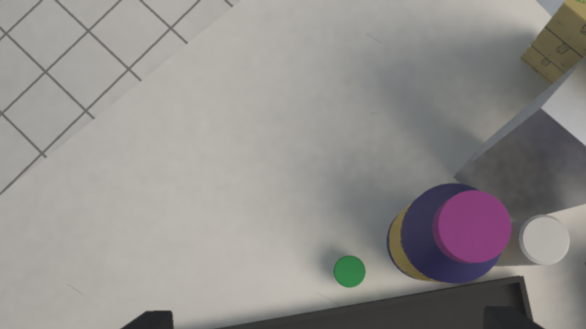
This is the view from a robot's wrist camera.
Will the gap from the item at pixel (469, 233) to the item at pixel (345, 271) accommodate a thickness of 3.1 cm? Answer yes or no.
No.
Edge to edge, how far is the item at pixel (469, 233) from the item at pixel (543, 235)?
0.8 cm.
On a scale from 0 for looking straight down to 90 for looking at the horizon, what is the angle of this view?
13 degrees.
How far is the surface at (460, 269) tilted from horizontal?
64 degrees.
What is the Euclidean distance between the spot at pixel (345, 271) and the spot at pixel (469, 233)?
11.0 cm.
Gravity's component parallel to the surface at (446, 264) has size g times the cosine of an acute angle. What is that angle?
26 degrees.
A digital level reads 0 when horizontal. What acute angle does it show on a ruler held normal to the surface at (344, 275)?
90 degrees.
